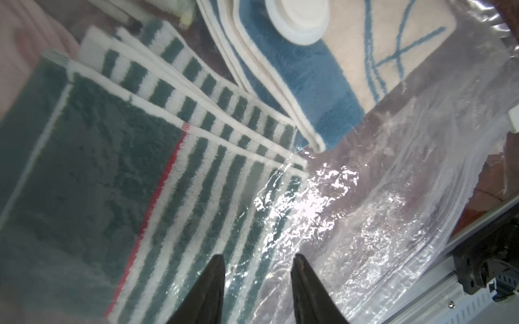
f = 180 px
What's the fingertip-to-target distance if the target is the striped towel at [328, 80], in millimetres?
137 millimetres

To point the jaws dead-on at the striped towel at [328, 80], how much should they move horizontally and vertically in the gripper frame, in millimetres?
right: 58 millimetres; up: 76 millimetres

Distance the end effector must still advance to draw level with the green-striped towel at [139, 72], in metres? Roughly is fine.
0.05 metres

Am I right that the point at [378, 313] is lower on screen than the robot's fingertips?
yes

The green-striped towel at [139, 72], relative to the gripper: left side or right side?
left

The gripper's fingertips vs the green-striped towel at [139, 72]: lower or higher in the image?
lower

